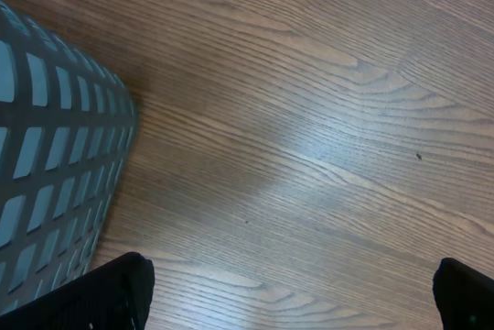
What lateral offset separates the grey basket at column 67, row 118 from the gripper's fingertips in inches? Number only. Positive means right.

-4.9

How much reach is still needed along the approach axis to get level with the grey basket at column 67, row 118 in inches? Number only.

3.5

